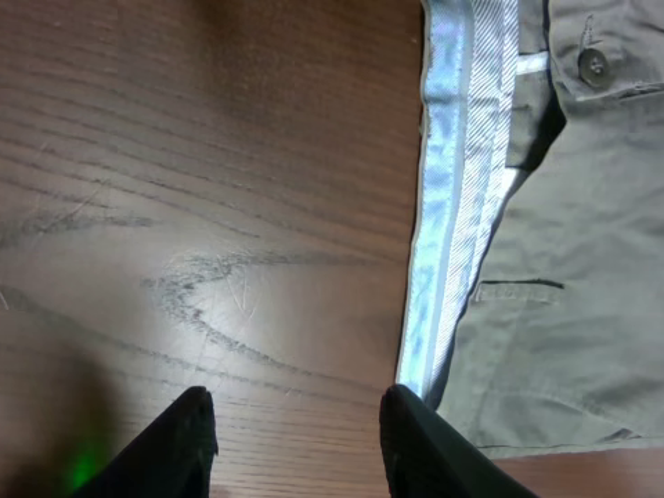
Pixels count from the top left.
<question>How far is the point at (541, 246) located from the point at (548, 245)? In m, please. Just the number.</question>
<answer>0.004</answer>
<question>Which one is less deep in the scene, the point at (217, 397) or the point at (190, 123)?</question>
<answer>point at (190, 123)</answer>
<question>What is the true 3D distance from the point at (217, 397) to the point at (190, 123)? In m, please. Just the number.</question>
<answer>0.144</answer>
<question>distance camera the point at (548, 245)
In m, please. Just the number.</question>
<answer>0.250</answer>
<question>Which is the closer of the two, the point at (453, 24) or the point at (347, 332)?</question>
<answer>point at (453, 24)</answer>
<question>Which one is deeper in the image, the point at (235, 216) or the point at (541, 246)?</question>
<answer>point at (541, 246)</answer>
